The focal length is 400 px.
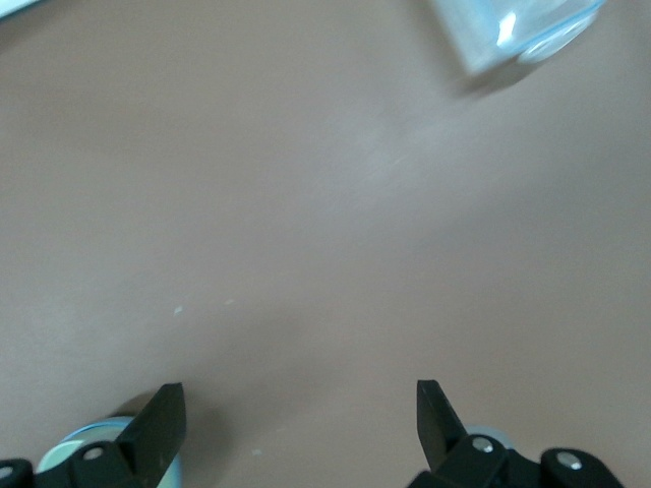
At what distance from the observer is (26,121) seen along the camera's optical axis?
431 mm

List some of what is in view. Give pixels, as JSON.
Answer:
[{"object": "clear plastic box", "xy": [519, 29]}]

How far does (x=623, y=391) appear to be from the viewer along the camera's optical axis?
48.4 centimetres

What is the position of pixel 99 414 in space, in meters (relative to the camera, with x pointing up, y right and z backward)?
(-0.198, -0.268, -0.456)

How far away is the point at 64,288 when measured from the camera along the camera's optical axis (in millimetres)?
448

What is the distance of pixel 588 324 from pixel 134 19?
2.121ft

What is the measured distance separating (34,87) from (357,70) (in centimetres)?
36.2

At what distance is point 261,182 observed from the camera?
454 mm

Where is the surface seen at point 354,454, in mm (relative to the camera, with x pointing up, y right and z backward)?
(-252, 32, -470)

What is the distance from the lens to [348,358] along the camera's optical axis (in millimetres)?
469

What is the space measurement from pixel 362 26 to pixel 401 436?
48.7 cm

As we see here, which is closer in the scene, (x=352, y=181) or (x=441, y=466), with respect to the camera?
(x=441, y=466)

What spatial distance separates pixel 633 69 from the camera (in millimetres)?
477

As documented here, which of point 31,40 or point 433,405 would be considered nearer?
point 433,405

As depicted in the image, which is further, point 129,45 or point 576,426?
point 576,426

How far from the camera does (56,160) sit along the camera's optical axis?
0.437 m

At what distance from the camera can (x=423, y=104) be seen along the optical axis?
46.3 centimetres

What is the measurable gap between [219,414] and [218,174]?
28.3 cm
